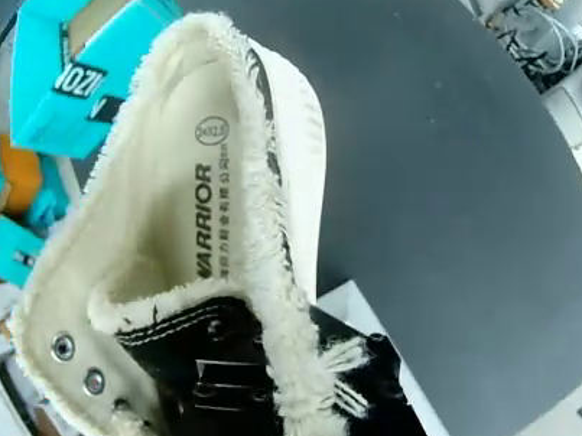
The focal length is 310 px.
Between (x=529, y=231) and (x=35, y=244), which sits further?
(x=35, y=244)

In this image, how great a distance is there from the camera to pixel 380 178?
0.344 metres

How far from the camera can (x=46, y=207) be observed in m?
1.212

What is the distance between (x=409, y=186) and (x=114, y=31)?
1.284 feet

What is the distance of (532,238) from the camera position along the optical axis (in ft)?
0.989

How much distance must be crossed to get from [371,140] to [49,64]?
608 millimetres

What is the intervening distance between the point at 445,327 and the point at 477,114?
0.878 ft

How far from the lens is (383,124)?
0.342 m

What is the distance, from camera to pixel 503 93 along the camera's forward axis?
305mm

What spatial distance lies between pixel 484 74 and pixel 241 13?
358 mm

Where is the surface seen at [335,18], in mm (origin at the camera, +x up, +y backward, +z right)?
(273, -351, 61)

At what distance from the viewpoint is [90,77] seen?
0.294m

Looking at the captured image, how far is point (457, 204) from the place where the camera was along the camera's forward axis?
325mm

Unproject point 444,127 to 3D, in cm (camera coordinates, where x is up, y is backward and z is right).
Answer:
(10.7, -32.6, 18.6)

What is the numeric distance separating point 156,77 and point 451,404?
47.1 cm

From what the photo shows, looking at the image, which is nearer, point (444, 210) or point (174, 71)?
point (174, 71)

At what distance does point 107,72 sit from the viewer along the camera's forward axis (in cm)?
30.8

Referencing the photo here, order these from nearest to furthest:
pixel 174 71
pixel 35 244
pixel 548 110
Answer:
pixel 174 71 → pixel 548 110 → pixel 35 244

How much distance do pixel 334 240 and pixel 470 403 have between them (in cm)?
31.2

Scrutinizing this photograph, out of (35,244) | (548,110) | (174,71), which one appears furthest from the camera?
(35,244)

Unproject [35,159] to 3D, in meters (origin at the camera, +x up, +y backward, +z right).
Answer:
(0.284, -1.177, -1.361)

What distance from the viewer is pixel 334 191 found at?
0.356 metres

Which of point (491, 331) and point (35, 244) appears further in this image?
point (35, 244)
